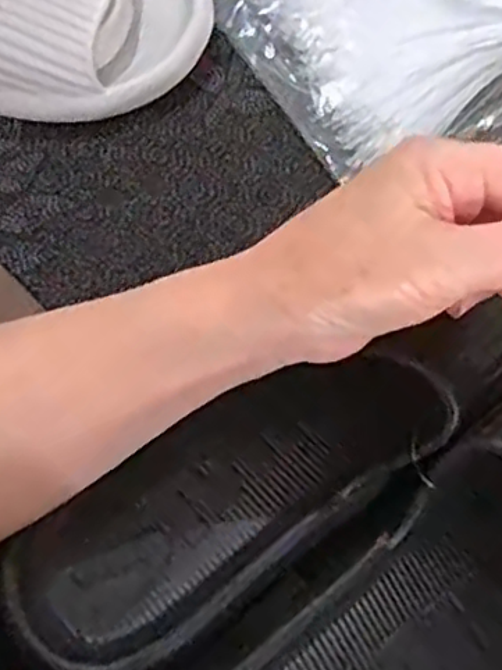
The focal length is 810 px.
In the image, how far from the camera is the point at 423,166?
0.877ft

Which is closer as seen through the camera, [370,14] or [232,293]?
[232,293]

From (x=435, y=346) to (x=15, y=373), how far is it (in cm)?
15.9

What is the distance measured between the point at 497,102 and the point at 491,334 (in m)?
0.171

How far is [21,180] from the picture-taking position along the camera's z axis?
40.2 centimetres

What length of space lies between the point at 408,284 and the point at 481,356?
0.075 metres

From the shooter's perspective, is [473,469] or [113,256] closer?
[473,469]

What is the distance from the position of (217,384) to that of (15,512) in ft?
0.296

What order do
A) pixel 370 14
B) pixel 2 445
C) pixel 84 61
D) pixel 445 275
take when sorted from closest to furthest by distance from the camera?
pixel 445 275 < pixel 2 445 < pixel 84 61 < pixel 370 14

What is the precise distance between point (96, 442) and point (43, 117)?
191 millimetres

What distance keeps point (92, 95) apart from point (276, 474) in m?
0.211

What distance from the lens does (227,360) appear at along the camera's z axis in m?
0.285

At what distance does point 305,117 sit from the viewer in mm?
415

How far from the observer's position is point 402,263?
0.255 m

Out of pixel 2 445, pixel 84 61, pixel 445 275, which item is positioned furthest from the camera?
pixel 84 61

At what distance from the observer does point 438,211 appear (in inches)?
10.56

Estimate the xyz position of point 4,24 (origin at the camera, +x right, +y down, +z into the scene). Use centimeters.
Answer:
(-12.0, -15.1, 38.1)

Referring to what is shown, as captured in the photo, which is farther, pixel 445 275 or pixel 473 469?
pixel 473 469

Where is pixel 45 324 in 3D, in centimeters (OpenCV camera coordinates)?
(-7.6, -0.5, 30.3)

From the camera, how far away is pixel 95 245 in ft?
1.289

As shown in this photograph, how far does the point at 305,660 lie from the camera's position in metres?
0.310

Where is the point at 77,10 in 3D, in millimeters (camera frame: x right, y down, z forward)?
(-88, -165, 396)

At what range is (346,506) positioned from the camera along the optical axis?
0.324 m
